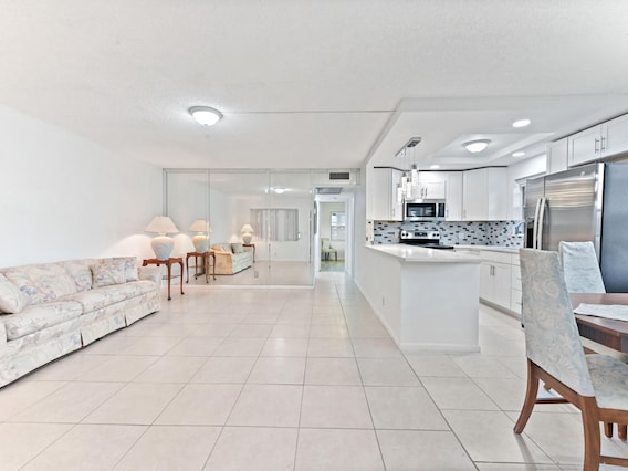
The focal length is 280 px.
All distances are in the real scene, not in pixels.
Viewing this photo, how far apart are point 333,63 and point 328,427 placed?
2.52 meters

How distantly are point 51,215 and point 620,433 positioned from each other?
550 cm

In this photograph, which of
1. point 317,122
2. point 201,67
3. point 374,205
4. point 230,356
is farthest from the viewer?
point 374,205

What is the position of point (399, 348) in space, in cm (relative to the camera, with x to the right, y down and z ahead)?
(86, 114, 278)

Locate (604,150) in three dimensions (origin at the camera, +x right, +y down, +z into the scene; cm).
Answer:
(296, -86, 285)

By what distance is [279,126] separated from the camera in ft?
11.3

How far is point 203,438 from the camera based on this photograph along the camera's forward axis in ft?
5.17

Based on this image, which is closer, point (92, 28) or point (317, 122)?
point (92, 28)

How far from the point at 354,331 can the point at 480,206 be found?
3551 mm

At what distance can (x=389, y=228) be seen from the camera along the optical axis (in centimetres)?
547

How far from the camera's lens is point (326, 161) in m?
5.28

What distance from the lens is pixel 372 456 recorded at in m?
1.46

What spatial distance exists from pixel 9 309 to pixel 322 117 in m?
3.42

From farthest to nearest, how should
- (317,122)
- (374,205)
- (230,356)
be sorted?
(374,205)
(317,122)
(230,356)

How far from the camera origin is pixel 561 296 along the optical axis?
50.8 inches

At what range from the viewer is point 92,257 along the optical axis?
13.2 ft

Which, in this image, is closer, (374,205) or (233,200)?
(374,205)

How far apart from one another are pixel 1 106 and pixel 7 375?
2.69 m

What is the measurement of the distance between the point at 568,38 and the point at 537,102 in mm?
882

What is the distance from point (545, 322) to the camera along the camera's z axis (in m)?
1.39

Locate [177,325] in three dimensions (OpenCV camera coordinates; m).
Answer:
(-1.72, 1.13, 3.46)

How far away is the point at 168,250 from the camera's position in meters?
4.90

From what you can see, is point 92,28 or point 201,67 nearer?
point 92,28
